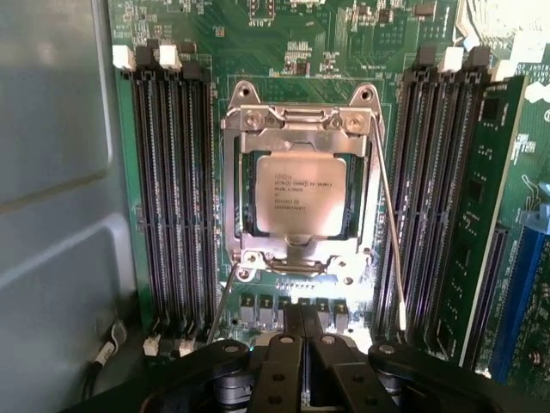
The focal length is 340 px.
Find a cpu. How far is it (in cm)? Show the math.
Location: (302, 197)
Opposite edges: (255, 193), (345, 196)
Apparent size = √((345 - 255)² + (196 - 193)²) = 90 px
True size ≈ 4.3 cm
Distance from the camera = focal length · true size / apparent size = 340 · 4.3 / 90 = 16.2 cm
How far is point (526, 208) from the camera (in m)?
0.16
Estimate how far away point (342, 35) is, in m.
0.15
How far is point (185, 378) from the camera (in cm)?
8.4
